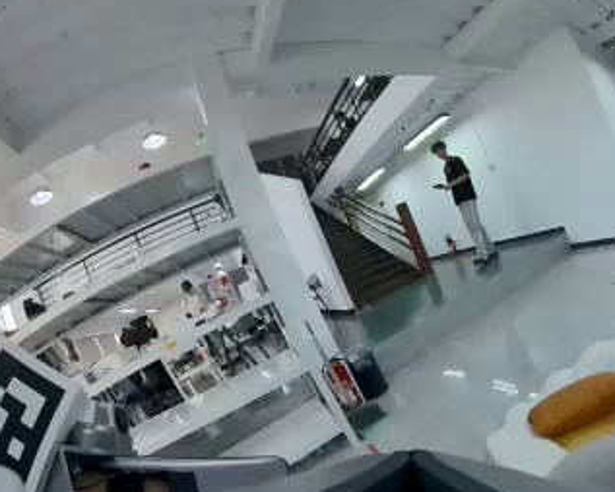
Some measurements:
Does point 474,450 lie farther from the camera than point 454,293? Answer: no
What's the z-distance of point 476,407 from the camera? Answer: 1.20 metres
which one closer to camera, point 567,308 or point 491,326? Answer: point 567,308
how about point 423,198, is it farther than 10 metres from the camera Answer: no
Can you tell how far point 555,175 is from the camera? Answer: 2.96 metres
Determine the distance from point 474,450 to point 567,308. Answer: 1.55 metres
